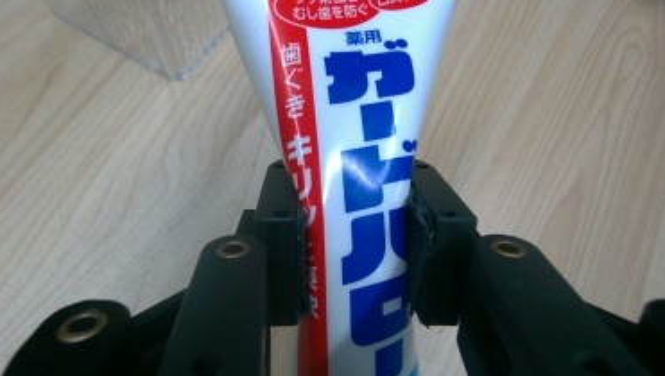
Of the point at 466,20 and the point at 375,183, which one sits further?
the point at 466,20

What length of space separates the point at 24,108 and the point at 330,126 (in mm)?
159

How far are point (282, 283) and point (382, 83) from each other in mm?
48

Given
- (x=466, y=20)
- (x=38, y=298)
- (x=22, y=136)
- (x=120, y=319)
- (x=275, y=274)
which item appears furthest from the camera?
(x=466, y=20)

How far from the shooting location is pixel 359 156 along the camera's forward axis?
8.4 cm

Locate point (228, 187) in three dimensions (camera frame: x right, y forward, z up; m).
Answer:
(-0.044, 0.162, 0.000)

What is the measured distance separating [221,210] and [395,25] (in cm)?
10.5

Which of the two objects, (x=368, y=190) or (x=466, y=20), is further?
(x=466, y=20)

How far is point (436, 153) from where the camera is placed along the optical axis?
7.09 inches

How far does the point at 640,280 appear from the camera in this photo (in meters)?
0.168

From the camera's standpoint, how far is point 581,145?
191mm

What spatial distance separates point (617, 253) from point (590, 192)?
0.029 metres

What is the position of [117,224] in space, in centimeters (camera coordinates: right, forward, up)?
(-8.5, 15.0, -1.5)

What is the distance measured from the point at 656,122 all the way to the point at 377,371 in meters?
0.206

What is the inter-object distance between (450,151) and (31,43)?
203mm

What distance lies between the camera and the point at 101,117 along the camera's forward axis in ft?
0.550

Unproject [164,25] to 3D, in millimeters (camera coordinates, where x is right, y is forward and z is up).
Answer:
(-66, 150, 63)

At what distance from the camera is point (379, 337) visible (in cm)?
8.9

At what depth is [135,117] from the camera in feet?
0.556

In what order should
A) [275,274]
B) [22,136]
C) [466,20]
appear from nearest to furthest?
1. [275,274]
2. [22,136]
3. [466,20]

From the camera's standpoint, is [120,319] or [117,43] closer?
[120,319]

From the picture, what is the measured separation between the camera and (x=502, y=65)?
20.6 cm

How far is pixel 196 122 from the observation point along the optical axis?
172 millimetres
